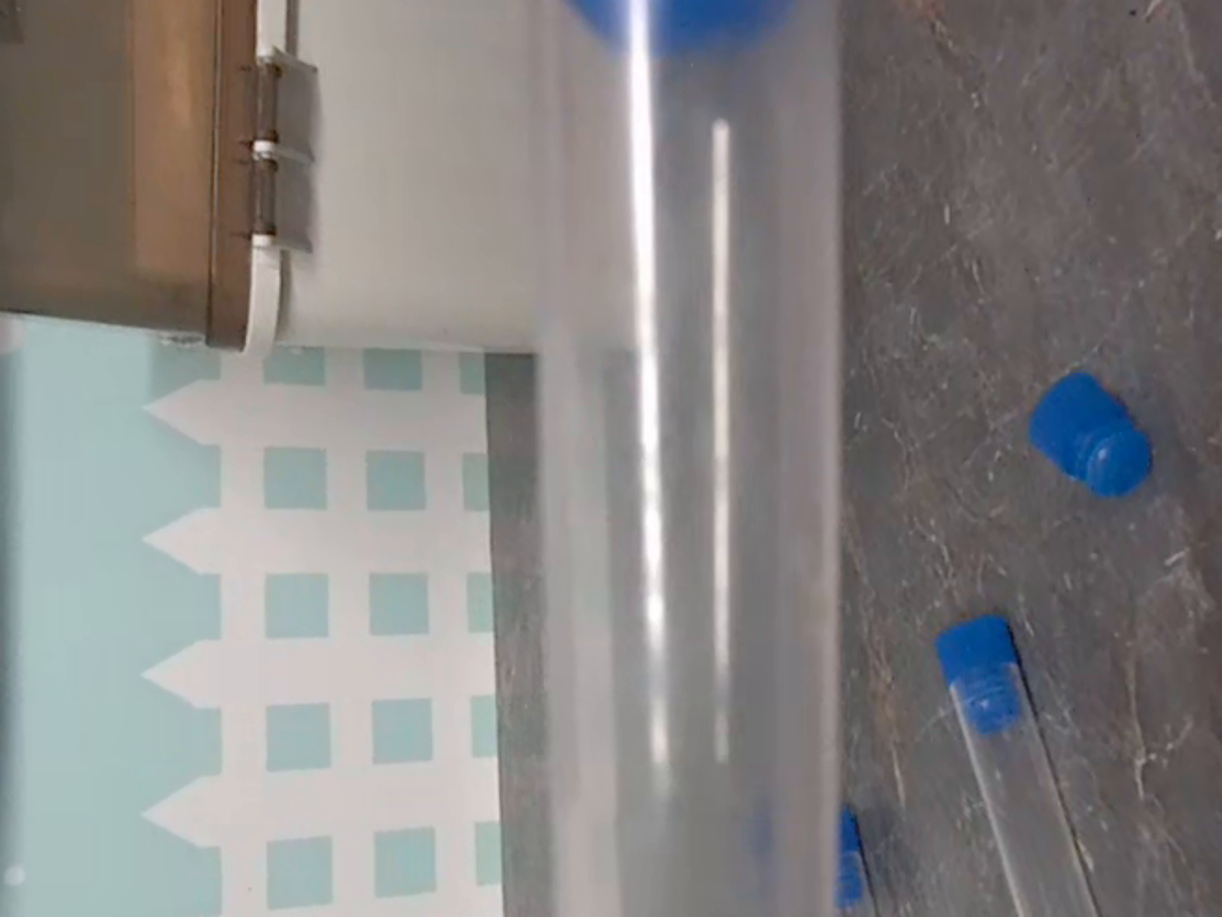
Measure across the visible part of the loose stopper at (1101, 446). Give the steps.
True size ≈ 2.5 cm
Edge pixels: (1046, 391), (1141, 486)
Size in pixels = √((1141 − 1046)² + (486 − 391)²) = 134 px
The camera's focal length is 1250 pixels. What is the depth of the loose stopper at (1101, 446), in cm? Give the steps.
Depth = focal length × true size ÷ size in pixels = 1250 × 2.5 ÷ 134 = 23.3 cm
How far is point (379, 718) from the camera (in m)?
0.628
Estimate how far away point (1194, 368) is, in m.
0.224
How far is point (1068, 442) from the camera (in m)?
0.241
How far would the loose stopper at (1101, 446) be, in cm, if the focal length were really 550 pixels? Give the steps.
Depth = focal length × true size ÷ size in pixels = 550 × 2.5 ÷ 134 = 10.3 cm
